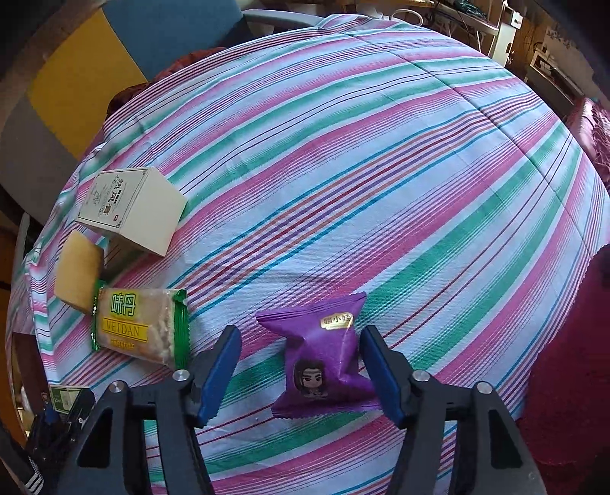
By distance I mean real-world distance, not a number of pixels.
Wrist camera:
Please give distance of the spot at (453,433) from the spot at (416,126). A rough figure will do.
Close to 23 centimetres.
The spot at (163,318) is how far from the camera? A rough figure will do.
That's 13 centimetres.
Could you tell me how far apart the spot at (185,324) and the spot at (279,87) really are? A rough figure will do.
24 centimetres or so.
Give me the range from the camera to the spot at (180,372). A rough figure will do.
About 7 centimetres from the camera.
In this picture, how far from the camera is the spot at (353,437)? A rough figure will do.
11 centimetres.
